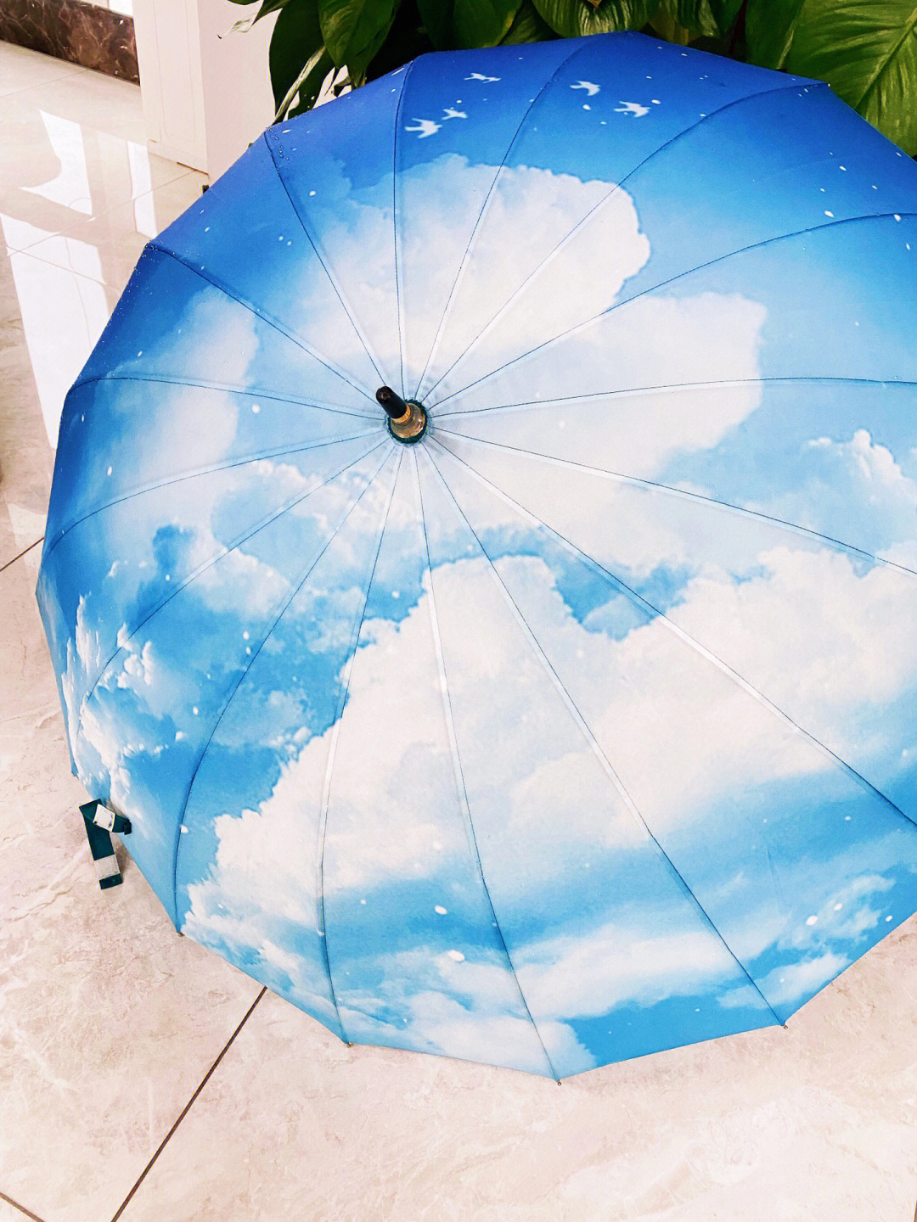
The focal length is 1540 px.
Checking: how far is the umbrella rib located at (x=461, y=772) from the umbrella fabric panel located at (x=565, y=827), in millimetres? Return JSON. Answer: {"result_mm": 86}
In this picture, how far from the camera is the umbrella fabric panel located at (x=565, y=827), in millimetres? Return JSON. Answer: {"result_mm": 1126}
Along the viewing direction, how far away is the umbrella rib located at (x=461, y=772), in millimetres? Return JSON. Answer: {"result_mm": 1125}
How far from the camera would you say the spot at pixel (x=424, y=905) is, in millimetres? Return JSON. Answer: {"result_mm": 1167}
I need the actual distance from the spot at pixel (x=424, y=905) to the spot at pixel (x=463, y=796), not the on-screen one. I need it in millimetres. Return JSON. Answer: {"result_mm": 99}
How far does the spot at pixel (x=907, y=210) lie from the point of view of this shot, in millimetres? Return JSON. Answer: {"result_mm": 1223}
